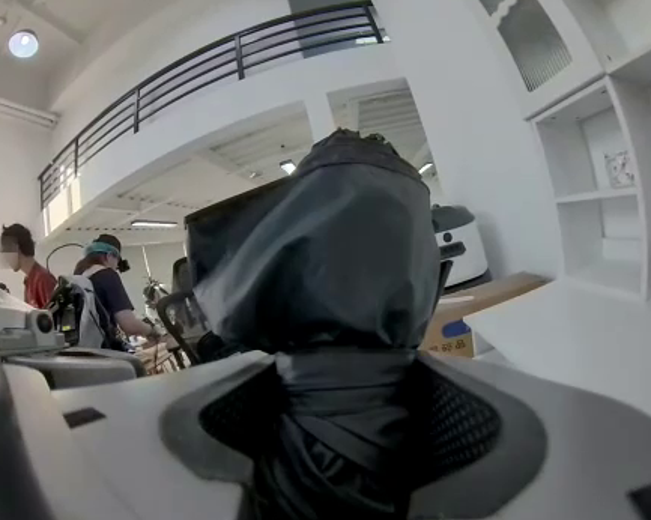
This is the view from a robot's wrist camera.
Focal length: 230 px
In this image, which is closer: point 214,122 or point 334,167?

point 334,167

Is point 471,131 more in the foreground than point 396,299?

no

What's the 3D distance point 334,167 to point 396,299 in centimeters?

6.2 cm

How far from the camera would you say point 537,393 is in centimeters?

4.9 cm

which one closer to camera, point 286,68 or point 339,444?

point 339,444

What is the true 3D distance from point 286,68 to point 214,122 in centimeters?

85.0 cm

